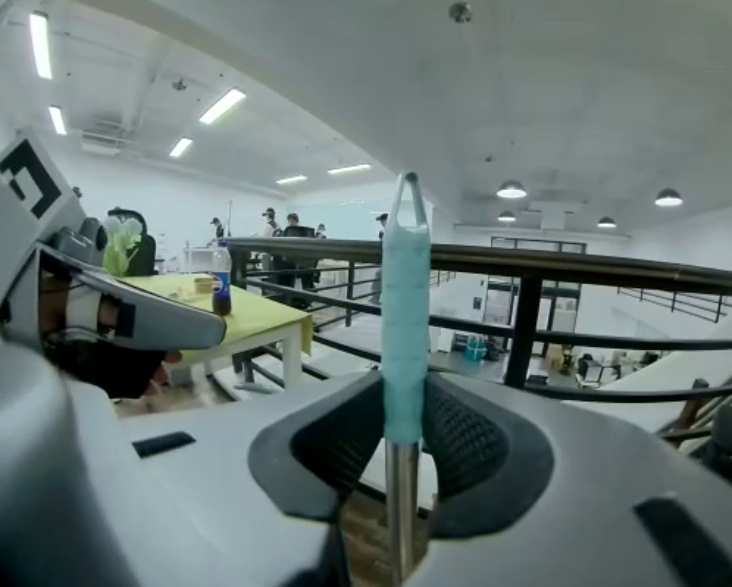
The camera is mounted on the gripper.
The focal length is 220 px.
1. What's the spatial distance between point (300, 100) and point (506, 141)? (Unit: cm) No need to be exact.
364 centimeters
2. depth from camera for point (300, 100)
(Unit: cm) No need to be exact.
142 centimeters
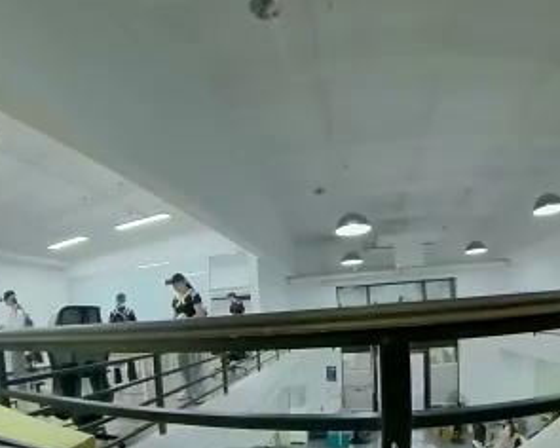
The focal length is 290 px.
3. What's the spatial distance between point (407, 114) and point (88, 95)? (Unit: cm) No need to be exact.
346 centimeters
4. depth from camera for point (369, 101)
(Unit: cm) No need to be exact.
345 centimeters
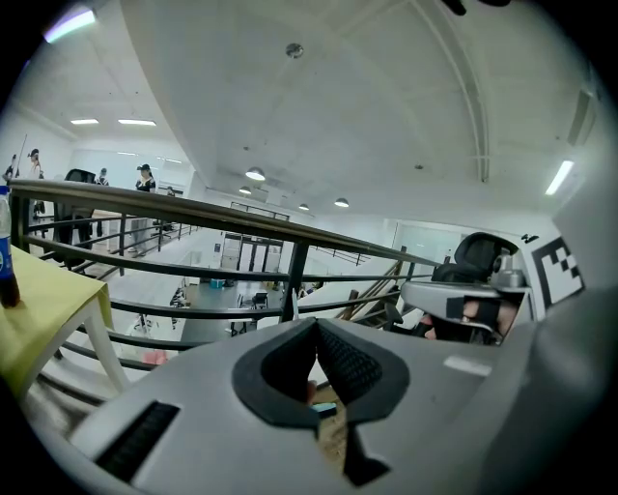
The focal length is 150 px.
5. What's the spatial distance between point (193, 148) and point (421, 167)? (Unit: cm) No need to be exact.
499 centimeters
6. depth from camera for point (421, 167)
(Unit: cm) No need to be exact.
257 centimeters
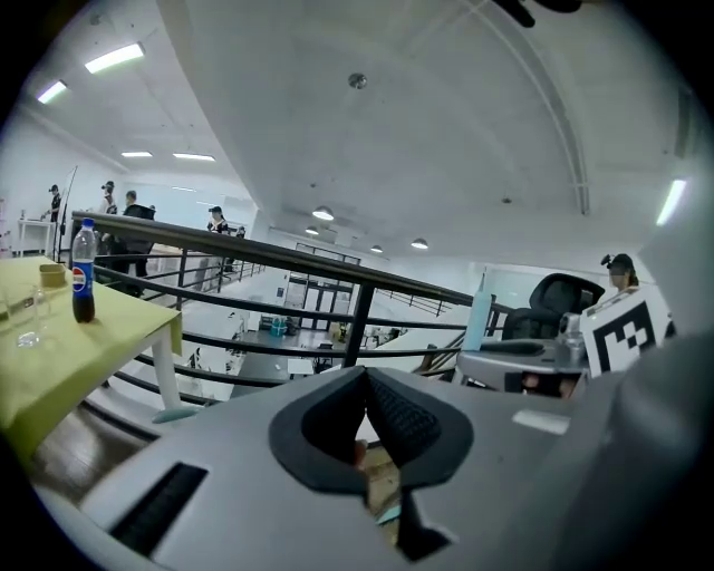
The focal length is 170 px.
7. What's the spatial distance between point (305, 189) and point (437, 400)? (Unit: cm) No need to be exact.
534 centimeters
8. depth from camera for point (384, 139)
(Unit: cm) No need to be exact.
251 centimeters
